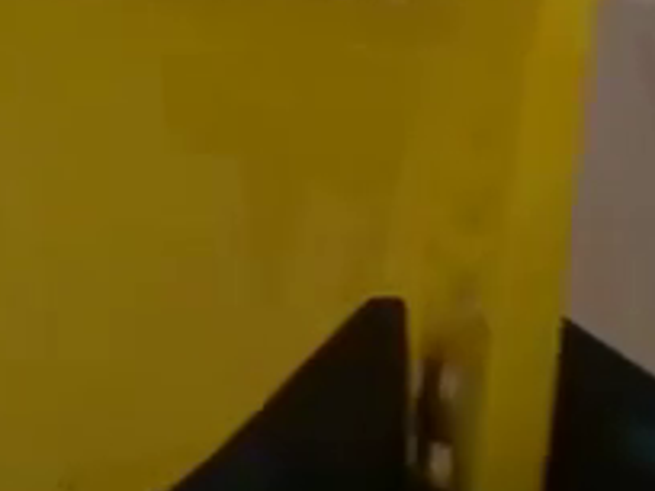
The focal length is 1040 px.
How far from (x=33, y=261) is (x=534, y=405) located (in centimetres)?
7.8

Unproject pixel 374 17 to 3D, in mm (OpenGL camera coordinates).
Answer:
(6, 29, -132)

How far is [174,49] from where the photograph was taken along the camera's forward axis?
0.444ft

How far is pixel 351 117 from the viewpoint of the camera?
132 mm

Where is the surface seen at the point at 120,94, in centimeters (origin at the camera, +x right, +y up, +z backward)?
(-2.7, 2.0, -13.5)

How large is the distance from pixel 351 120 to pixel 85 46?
0.037 m

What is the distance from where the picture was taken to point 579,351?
90 mm

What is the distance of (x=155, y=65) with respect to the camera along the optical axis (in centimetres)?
13.5

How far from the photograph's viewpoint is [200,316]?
131 mm

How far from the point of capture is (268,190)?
0.432 ft

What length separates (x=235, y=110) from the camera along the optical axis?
0.133 m

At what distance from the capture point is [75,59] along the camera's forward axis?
5.38 inches

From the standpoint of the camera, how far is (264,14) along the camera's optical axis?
0.135 meters

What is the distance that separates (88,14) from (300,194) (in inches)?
1.48

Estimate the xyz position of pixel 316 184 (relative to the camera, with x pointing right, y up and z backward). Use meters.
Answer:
(-0.001, 0.008, -0.131)
